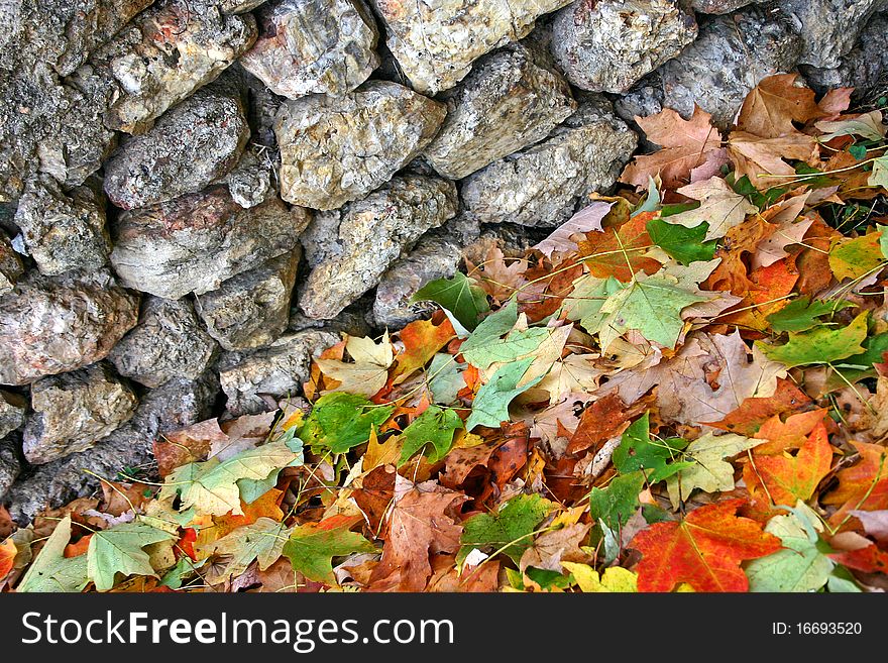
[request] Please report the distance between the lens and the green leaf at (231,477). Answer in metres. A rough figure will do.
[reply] 1.00 m
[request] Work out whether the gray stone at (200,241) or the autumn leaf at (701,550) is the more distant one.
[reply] The gray stone
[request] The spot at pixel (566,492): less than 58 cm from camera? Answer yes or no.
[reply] No
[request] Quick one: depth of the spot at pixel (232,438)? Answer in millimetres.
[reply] 1074 mm
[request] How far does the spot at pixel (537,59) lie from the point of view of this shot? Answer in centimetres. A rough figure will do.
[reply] 102 cm
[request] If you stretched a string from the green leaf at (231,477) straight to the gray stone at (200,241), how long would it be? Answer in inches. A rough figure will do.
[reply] 9 in
